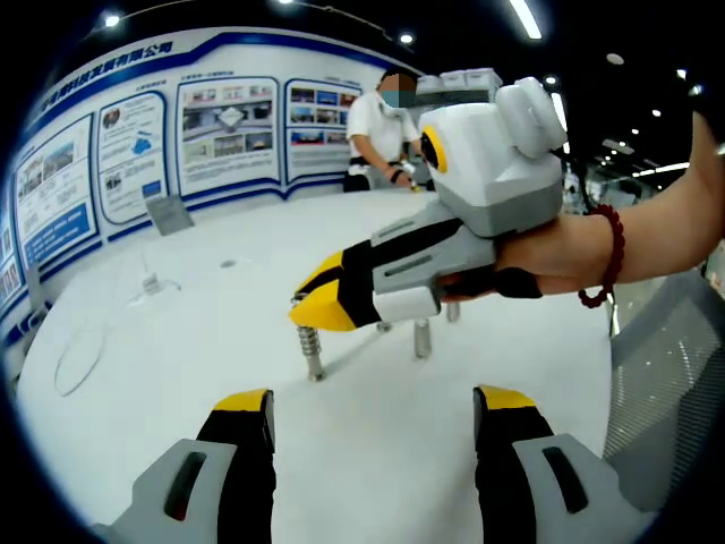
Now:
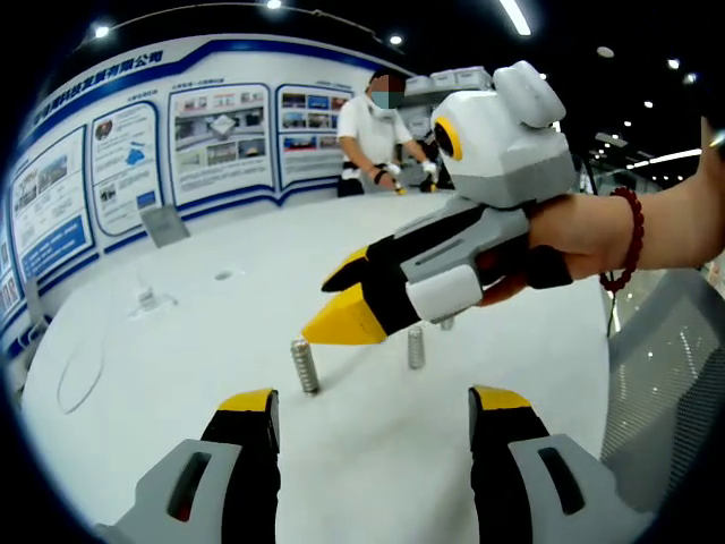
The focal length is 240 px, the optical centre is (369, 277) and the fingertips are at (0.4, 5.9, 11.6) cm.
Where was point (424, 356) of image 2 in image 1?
[430, 346]
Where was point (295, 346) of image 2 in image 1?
[303, 331]
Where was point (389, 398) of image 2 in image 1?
[392, 386]
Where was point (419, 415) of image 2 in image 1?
[422, 404]
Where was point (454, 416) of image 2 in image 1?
[457, 407]
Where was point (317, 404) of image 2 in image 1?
[320, 390]
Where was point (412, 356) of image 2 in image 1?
[419, 345]
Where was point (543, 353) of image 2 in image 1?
[546, 350]
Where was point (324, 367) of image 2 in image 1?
[328, 355]
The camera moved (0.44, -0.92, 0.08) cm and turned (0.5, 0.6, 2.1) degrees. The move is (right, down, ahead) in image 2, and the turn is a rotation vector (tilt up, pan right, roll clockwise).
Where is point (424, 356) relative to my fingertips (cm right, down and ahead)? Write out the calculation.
Match in image 1: (430, 346)
Lens distortion: small
Corrected for the turn = (430, 346) rotated by (-0.5, -0.6, -2.1) degrees = (430, 346)
Shift in y = 346 - 356 = -10 px
Pixels from centre = 346 - 277 = 69 px
Depth = (focal length * move down - pixels from centre * move ahead) / shift = (240 * (-0.92) - 69 * 0.08) / (-10) = (-220.8 - 5.52) / (-10) = -226.32 / (-10) = 22.6 cm
Right of the camera: about 5.5 cm
Down from the camera: about 7.8 cm
From the fingertips = (right, down, depth) - fingertips = (5.5, 7.8, 22.6) - (0.4, 5.9, 11.6) = (5.1, 1.9, 11.0) cm
Between the fingers? no
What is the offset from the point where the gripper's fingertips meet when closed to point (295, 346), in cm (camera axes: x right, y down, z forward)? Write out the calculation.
Match in image 1: (303, 331)
Lens distortion: too large to triangulate
Depth: about 16.7 cm
Right of the camera: about -5.5 cm
Down from the camera: about 5.1 cm
From the fingertips = (right, down, depth) - fingertips = (-5.5, 5.1, 16.7) - (0.4, 5.9, 11.6) = (-5.9, -0.8, 5.1) cm
Between the fingers? no
